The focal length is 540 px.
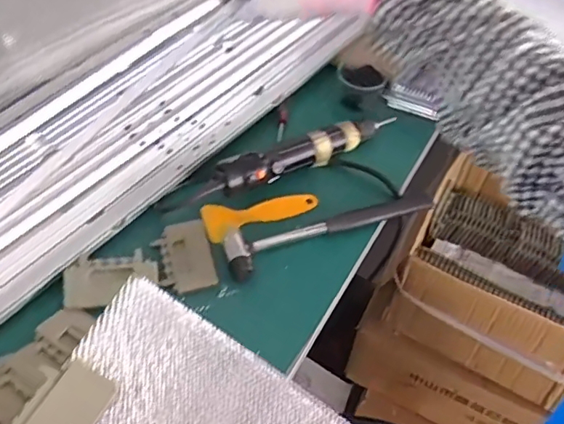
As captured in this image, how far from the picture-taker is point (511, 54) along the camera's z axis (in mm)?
391

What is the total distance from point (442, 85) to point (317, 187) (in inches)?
9.03

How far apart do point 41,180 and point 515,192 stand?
1.516 feet

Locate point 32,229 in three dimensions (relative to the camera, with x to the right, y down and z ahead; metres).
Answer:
(-0.250, 0.018, 0.559)

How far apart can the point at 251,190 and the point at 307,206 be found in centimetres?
6.7

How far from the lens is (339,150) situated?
26.13 inches

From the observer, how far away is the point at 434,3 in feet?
1.409

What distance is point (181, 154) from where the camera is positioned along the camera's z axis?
0.636 metres

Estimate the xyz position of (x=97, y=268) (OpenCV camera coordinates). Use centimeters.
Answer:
(-18.4, 5.7, 55.1)

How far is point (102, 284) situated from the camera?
54.6 centimetres

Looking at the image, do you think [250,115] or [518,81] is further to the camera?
[250,115]

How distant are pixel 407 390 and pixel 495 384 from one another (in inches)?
7.06

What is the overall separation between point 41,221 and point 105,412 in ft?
0.761

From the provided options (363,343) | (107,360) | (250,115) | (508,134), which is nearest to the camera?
(508,134)

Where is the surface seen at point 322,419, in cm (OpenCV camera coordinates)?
(3.8, 19.4, 49.8)

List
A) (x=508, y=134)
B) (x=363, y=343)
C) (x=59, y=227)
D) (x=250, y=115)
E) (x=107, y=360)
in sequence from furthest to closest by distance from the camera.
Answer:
1. (x=363, y=343)
2. (x=250, y=115)
3. (x=59, y=227)
4. (x=107, y=360)
5. (x=508, y=134)

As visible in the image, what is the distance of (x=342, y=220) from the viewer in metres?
0.596

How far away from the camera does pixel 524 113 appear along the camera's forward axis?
37.4 centimetres

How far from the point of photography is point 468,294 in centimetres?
69.2

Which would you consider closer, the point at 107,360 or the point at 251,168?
the point at 107,360

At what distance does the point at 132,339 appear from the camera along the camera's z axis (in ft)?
1.478

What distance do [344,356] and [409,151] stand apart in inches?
20.60

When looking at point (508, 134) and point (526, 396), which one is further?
point (526, 396)
